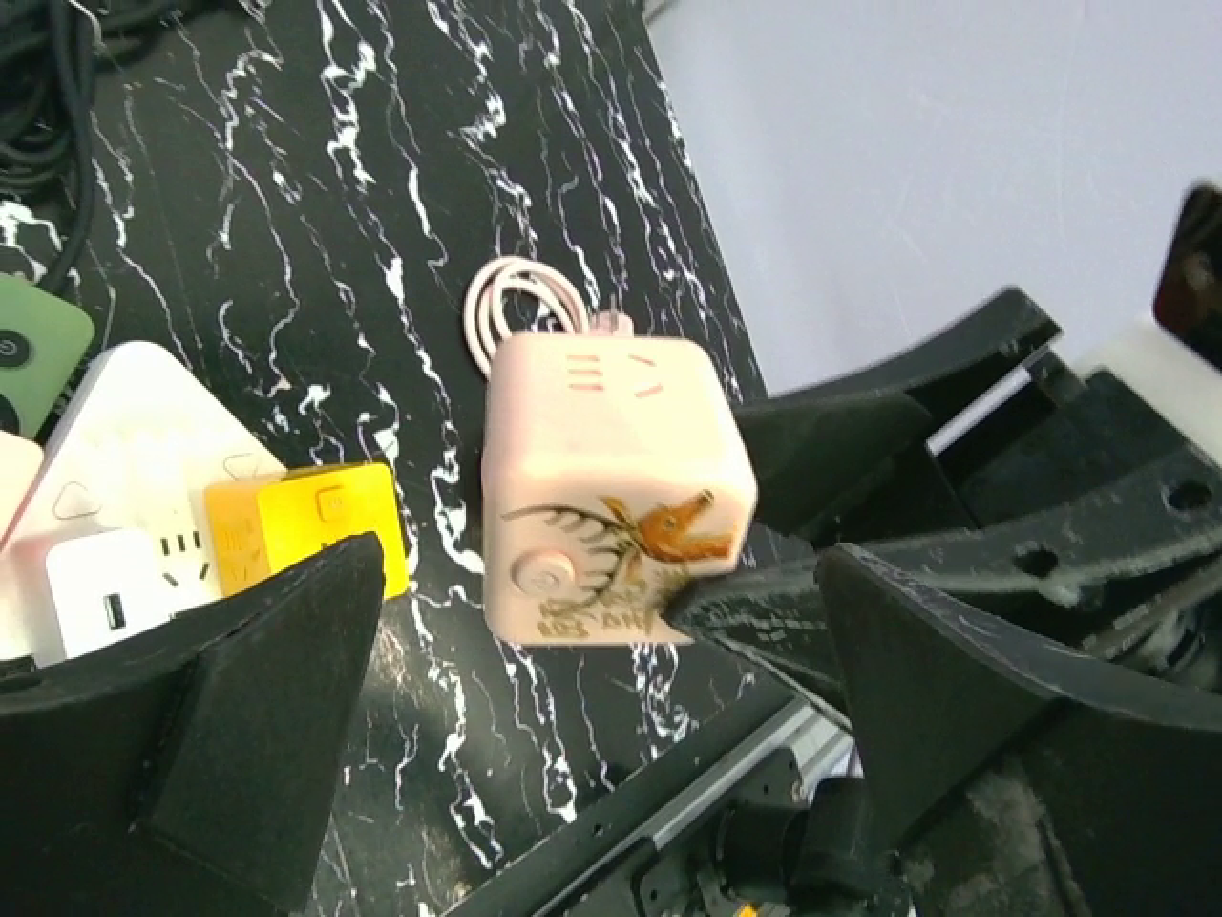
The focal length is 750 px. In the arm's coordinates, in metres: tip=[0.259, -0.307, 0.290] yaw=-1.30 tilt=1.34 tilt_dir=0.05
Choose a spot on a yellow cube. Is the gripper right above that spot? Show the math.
Yellow cube: at (273, 520)
Going straight down, the gripper lands at: (566, 572)
Offset right in the image ≈ -0.004 m
Offset up in the image ≈ 0.050 m
Image right, in the arm's axes = (cos(yaw), sin(yaw)) = (cos(-1.30), sin(-1.30)) = (0.267, -0.964)
Image up, in the arm's axes = (-sin(yaw), cos(yaw)) = (0.964, 0.267)
Move = offset right · image right + offset up · image up = -0.004 · (0.267, -0.964) + 0.050 · (0.964, 0.267) = (0.047, 0.017) m
Target = tip + move = (0.259, -0.307) + (0.047, 0.017) = (0.306, -0.290) m
Distance to move = √(0.047² + 0.017²) = 0.050 m
Lined up (within 0.02 m)? 0.050 ≥ 0.02, so no
